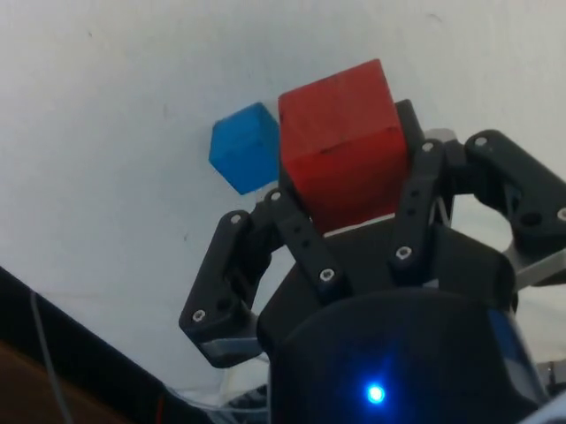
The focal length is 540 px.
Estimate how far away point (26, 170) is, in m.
0.520
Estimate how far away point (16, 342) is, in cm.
90.3
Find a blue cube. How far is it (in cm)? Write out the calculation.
Position in the image: (244, 145)
Edge pixels: (230, 116), (264, 184)
Apparent size = sqrt((264 - 230)^2 + (184 - 116)^2) = 76 px
Real size: about 6.6 cm
Depth = focal length * real size / apparent size = 540 * 6.6 / 76 = 46.9 cm
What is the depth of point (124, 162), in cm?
51.1
